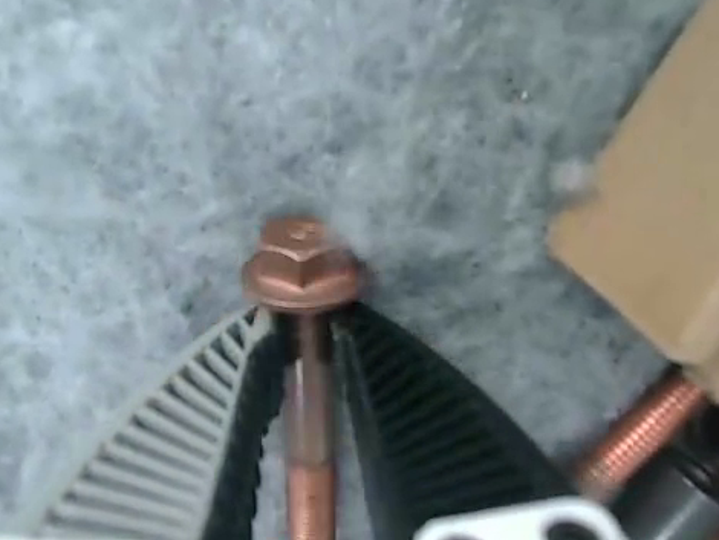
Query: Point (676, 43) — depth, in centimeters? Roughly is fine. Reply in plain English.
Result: Its depth is about 11 centimeters.
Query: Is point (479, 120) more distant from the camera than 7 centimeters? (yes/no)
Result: yes
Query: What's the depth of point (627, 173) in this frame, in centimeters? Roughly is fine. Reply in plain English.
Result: The depth is 11 centimeters.
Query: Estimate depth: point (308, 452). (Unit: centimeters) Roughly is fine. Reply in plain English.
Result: 13 centimeters.
